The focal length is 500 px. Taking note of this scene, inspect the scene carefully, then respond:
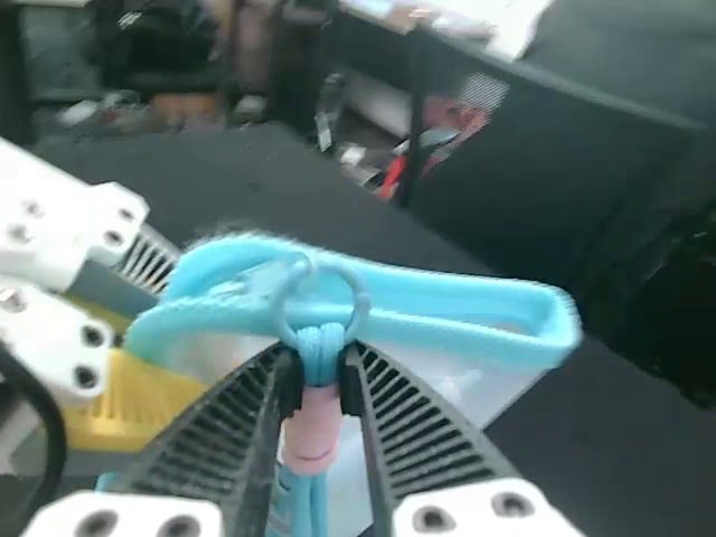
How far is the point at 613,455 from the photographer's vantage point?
1.201ft

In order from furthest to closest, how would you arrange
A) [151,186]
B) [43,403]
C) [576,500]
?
[151,186] > [576,500] > [43,403]

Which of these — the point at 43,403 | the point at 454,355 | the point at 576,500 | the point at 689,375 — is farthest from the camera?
the point at 689,375

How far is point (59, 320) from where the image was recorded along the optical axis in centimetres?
11.4

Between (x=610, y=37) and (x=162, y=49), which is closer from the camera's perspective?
(x=610, y=37)

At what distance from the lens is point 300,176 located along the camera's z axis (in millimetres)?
639

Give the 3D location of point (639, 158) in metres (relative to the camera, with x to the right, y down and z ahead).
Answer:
(0.353, -0.143, 0.654)

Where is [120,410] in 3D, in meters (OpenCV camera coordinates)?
(-0.061, 0.035, 0.125)

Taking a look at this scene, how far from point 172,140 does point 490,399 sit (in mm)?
584

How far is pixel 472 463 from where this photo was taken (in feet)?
0.287

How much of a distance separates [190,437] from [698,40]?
2.762ft

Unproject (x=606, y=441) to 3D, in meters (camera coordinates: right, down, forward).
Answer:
(0.178, 0.128, 0.375)

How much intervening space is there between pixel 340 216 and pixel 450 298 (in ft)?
1.419

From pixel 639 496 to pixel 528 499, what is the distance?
0.337 m

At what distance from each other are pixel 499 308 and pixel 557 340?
0.021 m

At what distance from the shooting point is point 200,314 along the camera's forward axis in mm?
133

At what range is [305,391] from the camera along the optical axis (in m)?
0.130

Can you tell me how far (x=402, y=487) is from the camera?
0.274ft

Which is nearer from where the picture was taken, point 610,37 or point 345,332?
point 345,332

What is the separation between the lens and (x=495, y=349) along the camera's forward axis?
0.159m

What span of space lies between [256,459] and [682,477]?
0.389 metres

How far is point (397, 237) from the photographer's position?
1.910ft

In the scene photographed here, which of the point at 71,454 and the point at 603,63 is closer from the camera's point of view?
the point at 71,454
